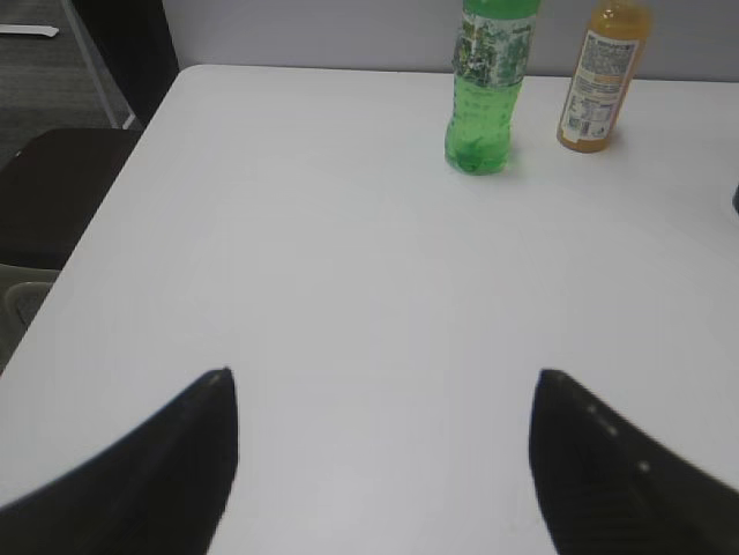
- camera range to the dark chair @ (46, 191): 924 millimeters
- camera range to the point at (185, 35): 701 millimeters
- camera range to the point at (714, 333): 433 millimeters
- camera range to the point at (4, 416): 385 millimeters
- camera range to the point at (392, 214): 527 millimeters
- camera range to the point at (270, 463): 363 millimeters
